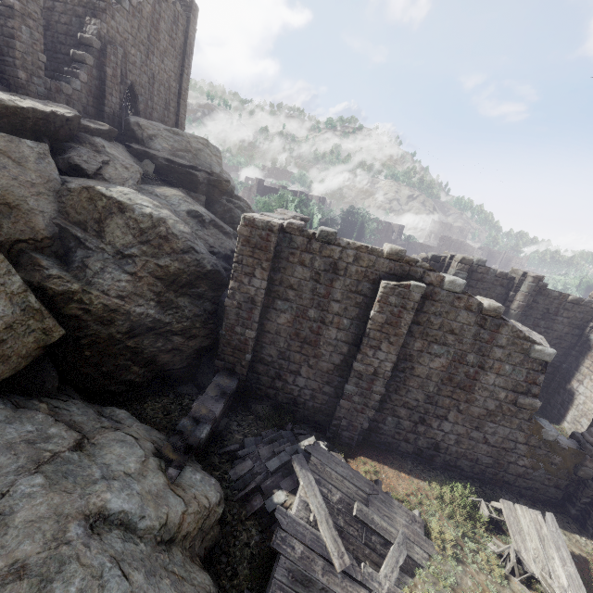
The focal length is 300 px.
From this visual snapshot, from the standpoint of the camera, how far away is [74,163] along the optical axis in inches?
442

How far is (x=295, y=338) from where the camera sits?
437 inches

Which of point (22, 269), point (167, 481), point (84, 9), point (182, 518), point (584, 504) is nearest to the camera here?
point (182, 518)

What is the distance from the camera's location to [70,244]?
9.59 m

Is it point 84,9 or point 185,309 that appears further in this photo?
point 84,9

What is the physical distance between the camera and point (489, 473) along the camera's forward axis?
37.5ft

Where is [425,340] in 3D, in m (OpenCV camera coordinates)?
(4.51, 1.54, 10.34)

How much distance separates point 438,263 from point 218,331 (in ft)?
46.2

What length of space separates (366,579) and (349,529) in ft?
3.13

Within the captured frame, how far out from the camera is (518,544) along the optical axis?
28.6ft

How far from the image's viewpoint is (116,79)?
17.5 m

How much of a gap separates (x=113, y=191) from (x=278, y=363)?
27.6 feet

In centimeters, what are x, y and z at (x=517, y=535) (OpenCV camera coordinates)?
(666, 719, 893)

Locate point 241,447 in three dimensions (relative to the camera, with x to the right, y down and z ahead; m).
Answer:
(-1.86, 5.09, 10.02)

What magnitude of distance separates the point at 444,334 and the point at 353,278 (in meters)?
3.69

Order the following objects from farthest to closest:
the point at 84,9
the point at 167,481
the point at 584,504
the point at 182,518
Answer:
the point at 84,9, the point at 584,504, the point at 167,481, the point at 182,518

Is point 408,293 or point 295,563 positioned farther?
point 408,293

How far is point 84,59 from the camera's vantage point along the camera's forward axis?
609 inches

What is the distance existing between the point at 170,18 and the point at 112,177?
61.0ft

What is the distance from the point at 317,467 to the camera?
820cm

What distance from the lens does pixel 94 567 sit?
4562 millimetres

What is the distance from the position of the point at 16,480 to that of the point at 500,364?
13.2 meters

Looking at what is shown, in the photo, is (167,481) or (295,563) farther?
(167,481)
